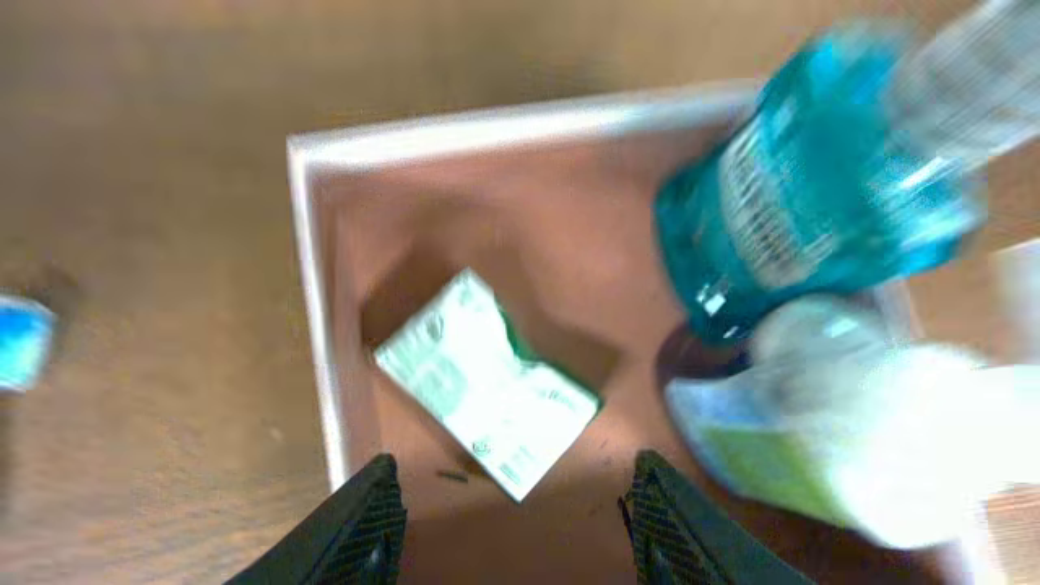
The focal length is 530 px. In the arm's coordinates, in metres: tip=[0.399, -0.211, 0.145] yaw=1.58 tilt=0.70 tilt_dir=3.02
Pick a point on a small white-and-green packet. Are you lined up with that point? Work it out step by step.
Small white-and-green packet: pixel (485, 382)
Spot straight below the gripper: (484, 447)
Error right in the picture ≈ -0.001 m
Error up in the picture ≈ 0.026 m
Picture right, in the arm's axes = (cos(yaw), sin(yaw)) = (cos(1.58), sin(1.58)) = (-0.009, 1.000)
Picture up, in the arm's axes = (-sin(yaw), cos(yaw)) = (-1.000, -0.009)
Move = error right * picture right + error up * picture up = -0.001 * (-0.009, 1.000) + 0.026 * (-1.000, -0.009) = (-0.026, -0.001) m
New position = tip + move = (0.399, -0.211) + (-0.026, -0.001) = (0.373, -0.212) m
Length of the move = sqrt((-0.026)^2 + (-0.001)^2) = 0.026 m
Lined up (within 0.02 m)? 0.026 >= 0.02, so no
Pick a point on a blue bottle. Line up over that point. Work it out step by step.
Blue bottle: pixel (813, 194)
Spot straight below the gripper: (484, 447)
Error right in the picture ≈ 0.095 m
Error up in the picture ≈ 0.079 m
Picture right, in the arm's axes = (cos(yaw), sin(yaw)) = (cos(1.58), sin(1.58)) = (-0.009, 1.000)
Picture up, in the arm's axes = (-sin(yaw), cos(yaw)) = (-1.000, -0.009)
Move = error right * picture right + error up * picture up = 0.095 * (-0.009, 1.000) + 0.079 * (-1.000, -0.009) = (-0.080, 0.094) m
New position = tip + move = (0.399, -0.211) + (-0.080, 0.094) = (0.319, -0.117) m
Length of the move = sqrt((-0.080)^2 + 0.094^2) = 0.123 m
Lined up already (within 0.02 m)? 0.123 >= 0.02, so no
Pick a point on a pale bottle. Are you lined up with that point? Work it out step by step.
Pale bottle: pixel (829, 424)
Spot straight below the gripper: (484, 447)
Error right in the picture ≈ 0.096 m
Error up in the picture ≈ 0.010 m
Picture right, in the arm's axes = (cos(yaw), sin(yaw)) = (cos(1.58), sin(1.58)) = (-0.009, 1.000)
Picture up, in the arm's axes = (-sin(yaw), cos(yaw)) = (-1.000, -0.009)
Move = error right * picture right + error up * picture up = 0.096 * (-0.009, 1.000) + 0.010 * (-1.000, -0.009) = (-0.011, 0.096) m
New position = tip + move = (0.399, -0.211) + (-0.011, 0.096) = (0.388, -0.115) m
Length of the move = sqrt((-0.011)^2 + 0.096^2) = 0.097 m
Lined up (within 0.02 m)? 0.097 >= 0.02, so no
